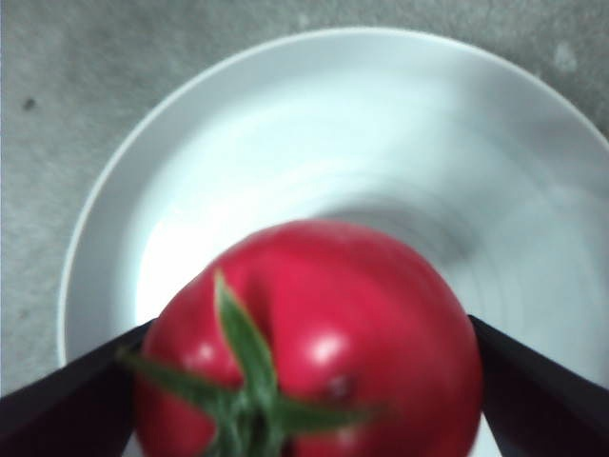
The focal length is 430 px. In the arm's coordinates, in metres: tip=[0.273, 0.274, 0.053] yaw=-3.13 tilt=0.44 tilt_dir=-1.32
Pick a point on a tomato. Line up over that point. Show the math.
Tomato: pixel (364, 328)
Going straight down, the gripper lands at: (315, 330)
Error right in the picture ≈ 0.013 m
Error up in the picture ≈ 0.010 m
Picture right, in the arm's axes = (cos(yaw), sin(yaw)) = (cos(-3.13), sin(-3.13)) = (-1.000, -0.012)
Picture up, in the arm's axes = (-sin(yaw), cos(yaw)) = (0.012, -1.000)
Move = error right · picture right + error up · picture up = 0.013 · (-1.000, -0.012) + 0.010 · (0.012, -1.000) = (-0.013, -0.010) m
New position = tip + move = (0.273, 0.274) + (-0.013, -0.010) = (0.260, 0.264) m
Distance to move = √((-0.013)² + (-0.010)²) = 0.016 m
Lined up before moving (within 0.02 m)? 0.016 < 0.02, so yes
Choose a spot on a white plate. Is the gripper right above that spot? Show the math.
White plate: pixel (413, 135)
Going straight down, the gripper lands at: (315, 330)
Error right in the picture ≈ 0.031 m
Error up in the picture ≈ 0.062 m
Picture right, in the arm's axes = (cos(yaw), sin(yaw)) = (cos(-3.13), sin(-3.13)) = (-1.000, -0.012)
Picture up, in the arm's axes = (-sin(yaw), cos(yaw)) = (0.012, -1.000)
Move = error right · picture right + error up · picture up = 0.031 · (-1.000, -0.012) + 0.062 · (0.012, -1.000) = (-0.030, -0.062) m
New position = tip + move = (0.273, 0.274) + (-0.030, -0.062) = (0.243, 0.212) m
Distance to move = √((-0.030)² + (-0.062)²) = 0.069 m
Lined up (within 0.02 m)? 0.069 ≥ 0.02, so no
